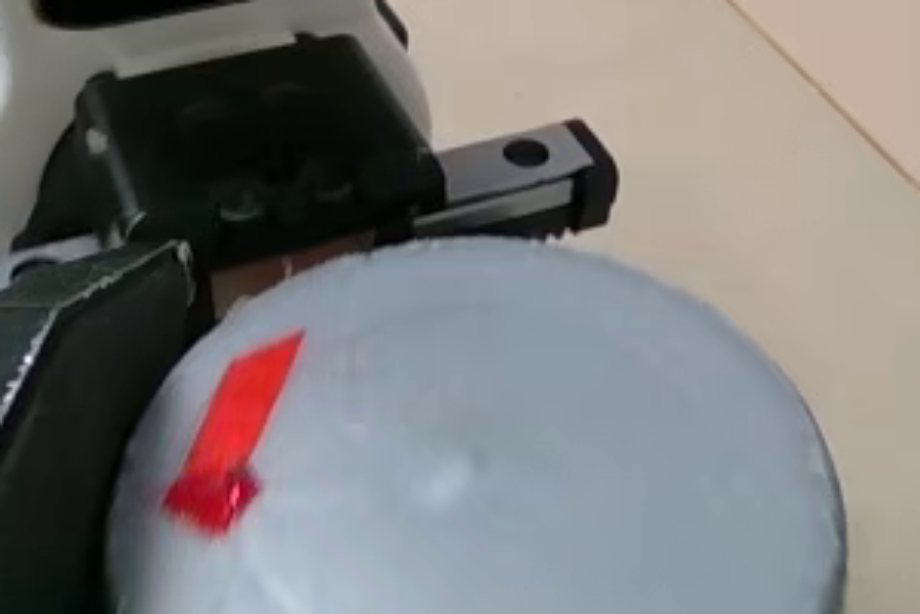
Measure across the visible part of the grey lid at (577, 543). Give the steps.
Physical size ≈ 4.5 cm
Opposite edges: (123, 467), (837, 587)
Apparent size = √((837 − 123)² + (587 − 467)²) = 724 px
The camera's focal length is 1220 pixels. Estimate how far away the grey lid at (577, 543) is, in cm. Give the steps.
Distance from the camera = focal length × physical size ÷ apparent size = 1220 × 4.5 ÷ 724 = 7.6 cm
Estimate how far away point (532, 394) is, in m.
0.083
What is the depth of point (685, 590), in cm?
7.3
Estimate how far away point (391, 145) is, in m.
0.144
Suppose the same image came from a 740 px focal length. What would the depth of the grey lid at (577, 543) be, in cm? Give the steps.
Distance from the camera = focal length × physical size ÷ apparent size = 740 × 4.5 ÷ 724 = 4.6 cm
